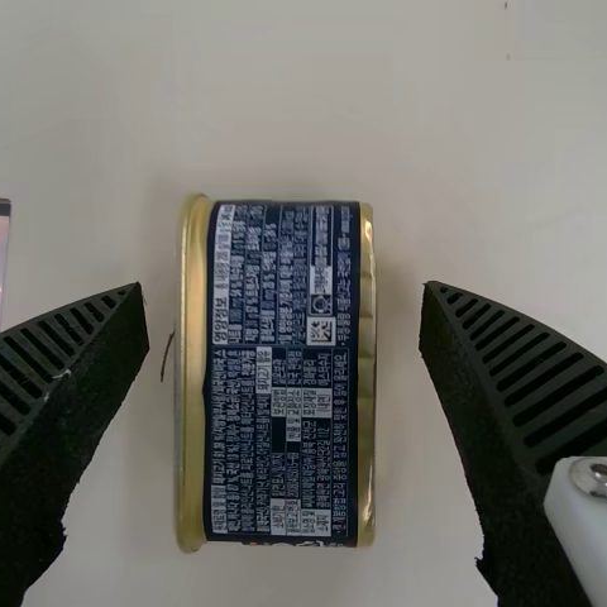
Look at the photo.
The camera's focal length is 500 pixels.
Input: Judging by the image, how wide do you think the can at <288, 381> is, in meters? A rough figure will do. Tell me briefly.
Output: 0.05 metres
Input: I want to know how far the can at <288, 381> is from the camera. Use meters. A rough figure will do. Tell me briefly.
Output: Roughly 0.13 metres from the viewpoint.
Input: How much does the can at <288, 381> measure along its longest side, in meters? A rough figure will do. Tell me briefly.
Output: 0.09 metres, roughly.
